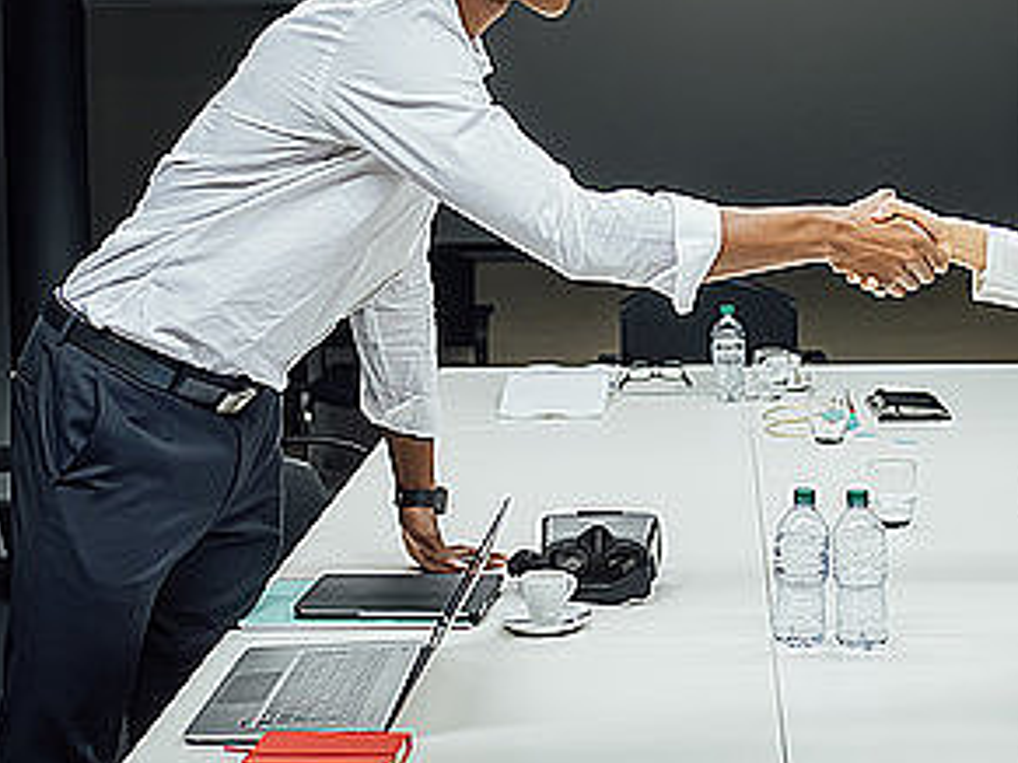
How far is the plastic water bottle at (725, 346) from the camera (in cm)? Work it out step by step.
Opposite edges: (725, 303), (731, 401)
Physical size ≈ 25.2 cm
Size in the image = √((731 − 725)² + (401 − 303)²) = 98 px
Focal length ≈ 2130 px
Depth = focal length × physical size / size in the image = 2130 × 25.2 / 98 = 547.7 cm
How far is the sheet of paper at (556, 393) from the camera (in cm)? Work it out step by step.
Opposite edges: (500, 393), (613, 393)
Physical size ≈ 28.2 cm
Size in the image = 613 − 500 = 113 px
Depth = focal length × physical size / size in the image = 2130 × 28.2 / 113 = 531.6 cm
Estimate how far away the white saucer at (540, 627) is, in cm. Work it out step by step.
Opposite edges: (503, 630), (590, 614)
Physical size ≈ 13.0 cm
Size in the image = √((590 − 503)² + (630 − 614)²) = 88 px
Depth = focal length × physical size / size in the image = 2130 × 13.0 / 88 = 314.7 cm
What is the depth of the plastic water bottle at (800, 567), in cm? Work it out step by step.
Opposite edges: (800, 485), (799, 649)
Physical size ≈ 24.1 cm
Size in the image = √((800 − 799)² + (649 − 485)²) = 164 px
Depth = focal length × physical size / size in the image = 2130 × 24.1 / 164 = 313.0 cm
